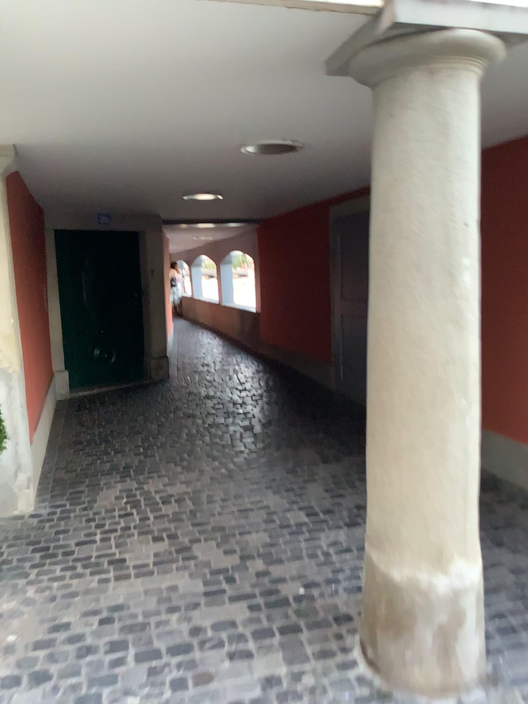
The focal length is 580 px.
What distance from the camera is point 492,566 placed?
2807 mm

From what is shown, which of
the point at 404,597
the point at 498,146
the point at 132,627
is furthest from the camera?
the point at 498,146

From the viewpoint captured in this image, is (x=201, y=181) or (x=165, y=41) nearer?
(x=165, y=41)

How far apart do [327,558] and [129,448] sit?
7.44ft

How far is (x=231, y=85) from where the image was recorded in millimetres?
2305

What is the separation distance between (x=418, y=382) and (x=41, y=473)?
3.12m

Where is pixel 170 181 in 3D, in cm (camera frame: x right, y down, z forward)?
(-74, -130, 465)

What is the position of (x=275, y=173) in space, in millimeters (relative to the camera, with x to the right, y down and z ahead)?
(95, -1334, 4555)

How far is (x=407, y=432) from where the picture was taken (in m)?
1.96

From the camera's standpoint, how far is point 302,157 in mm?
3936

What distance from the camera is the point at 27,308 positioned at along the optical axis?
3957 millimetres

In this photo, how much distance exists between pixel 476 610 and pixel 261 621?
864mm

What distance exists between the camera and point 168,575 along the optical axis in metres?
2.77

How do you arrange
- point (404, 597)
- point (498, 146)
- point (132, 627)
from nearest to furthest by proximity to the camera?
point (404, 597) < point (132, 627) < point (498, 146)

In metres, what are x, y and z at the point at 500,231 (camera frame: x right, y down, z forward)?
(1.57, -0.75, 3.86)

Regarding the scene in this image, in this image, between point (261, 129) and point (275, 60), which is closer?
point (275, 60)

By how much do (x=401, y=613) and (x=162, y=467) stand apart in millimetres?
2503

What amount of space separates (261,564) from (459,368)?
5.05 ft

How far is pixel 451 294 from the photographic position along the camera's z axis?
1.85m

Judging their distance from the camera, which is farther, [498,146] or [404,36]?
[498,146]

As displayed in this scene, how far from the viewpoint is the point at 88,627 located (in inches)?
94.3

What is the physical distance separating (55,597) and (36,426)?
65.3 inches

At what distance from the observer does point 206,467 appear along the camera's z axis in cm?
420
